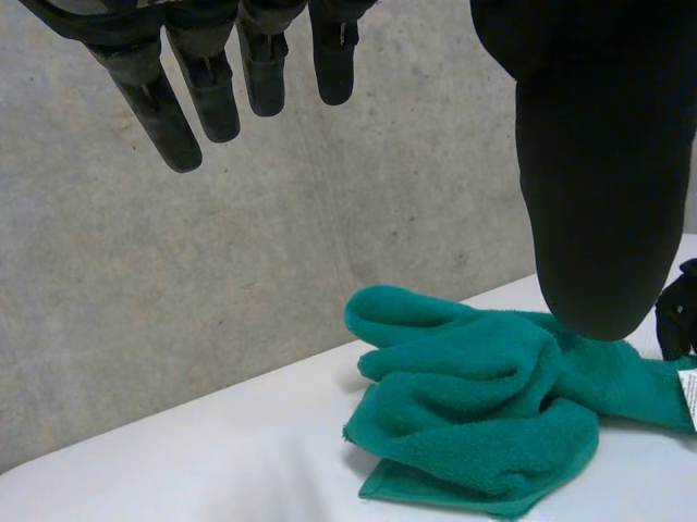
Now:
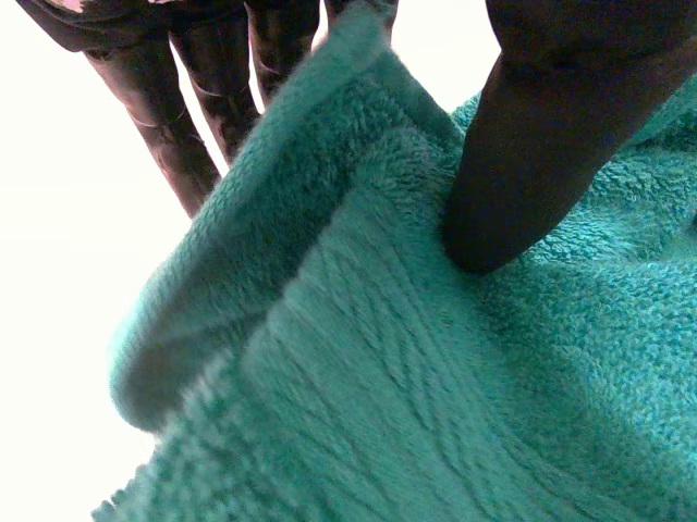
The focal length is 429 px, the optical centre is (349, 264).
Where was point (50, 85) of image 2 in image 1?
[107, 323]
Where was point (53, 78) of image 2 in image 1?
[111, 318]
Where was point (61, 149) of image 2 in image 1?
[99, 377]
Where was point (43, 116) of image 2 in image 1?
[92, 349]
